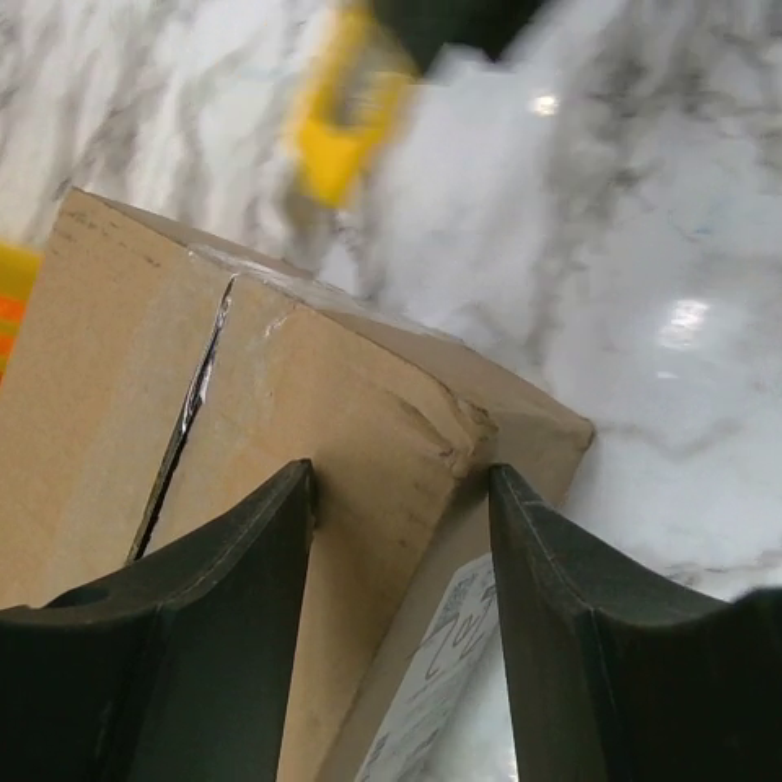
Q: Side of the box at <153, 316> with respect to the end effector: left or right?
A: left
Q: From the fingertips, how far forward (along the gripper axis) is the box at <153, 316>?
A: approx. 0.050 metres
